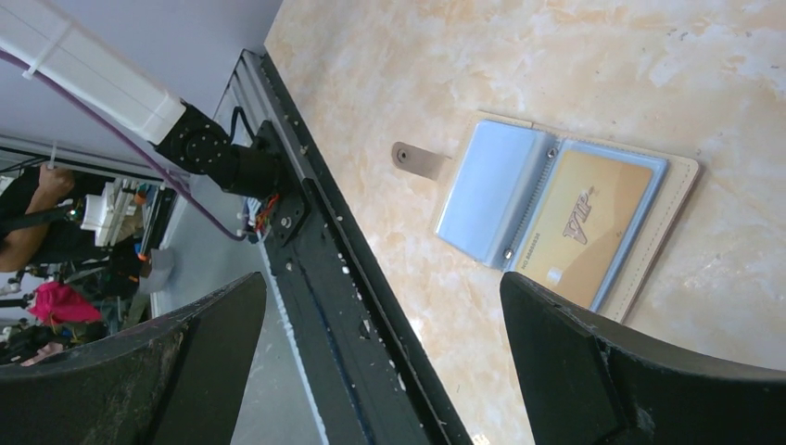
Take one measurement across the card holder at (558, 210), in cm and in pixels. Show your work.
Physical size ~ 14.6 cm
Opposite edges: (458, 158), (660, 242)
Size in the image = sqrt((660 - 458)**2 + (242 - 158)**2) = 219 px
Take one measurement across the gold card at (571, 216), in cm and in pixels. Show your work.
Physical size ~ 5.0 cm
Opposite edges: (543, 203), (620, 239)
Size in the image = sqrt((620 - 543)**2 + (239 - 203)**2) = 85 px
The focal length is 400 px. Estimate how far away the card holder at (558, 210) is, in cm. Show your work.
Depth = focal length * physical size / size in the image = 400 * 14.6 / 219 = 26.7 cm
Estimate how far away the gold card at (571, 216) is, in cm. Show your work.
Depth = focal length * physical size / size in the image = 400 * 5.0 / 85 = 23.5 cm
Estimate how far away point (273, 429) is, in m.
0.456
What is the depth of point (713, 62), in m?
0.206
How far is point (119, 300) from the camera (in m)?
3.116
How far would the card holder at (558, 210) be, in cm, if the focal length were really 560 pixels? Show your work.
Depth = focal length * physical size / size in the image = 560 * 14.6 / 219 = 37.3 cm
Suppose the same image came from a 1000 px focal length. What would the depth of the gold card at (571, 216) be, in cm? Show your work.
Depth = focal length * physical size / size in the image = 1000 * 5.0 / 85 = 58.8 cm
